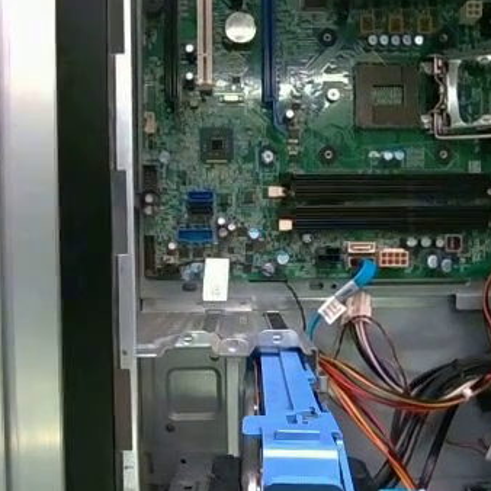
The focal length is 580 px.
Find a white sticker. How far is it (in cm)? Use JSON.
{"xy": [215, 282], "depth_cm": 31.3}
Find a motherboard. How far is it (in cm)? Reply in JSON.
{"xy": [297, 21], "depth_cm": 36.8}
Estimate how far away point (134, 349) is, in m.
0.224
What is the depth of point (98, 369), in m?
0.217
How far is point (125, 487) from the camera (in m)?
0.225
